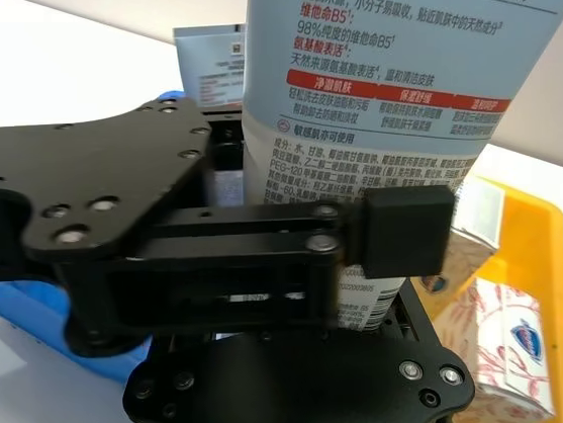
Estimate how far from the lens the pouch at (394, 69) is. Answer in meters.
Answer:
0.083m.
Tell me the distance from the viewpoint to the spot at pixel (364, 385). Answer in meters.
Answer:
0.106m.
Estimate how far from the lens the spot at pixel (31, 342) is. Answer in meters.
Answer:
0.271m.
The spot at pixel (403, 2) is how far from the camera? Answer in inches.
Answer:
3.0in.
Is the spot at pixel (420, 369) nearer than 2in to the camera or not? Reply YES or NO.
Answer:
NO.
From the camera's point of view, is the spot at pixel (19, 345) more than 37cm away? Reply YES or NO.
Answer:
NO.
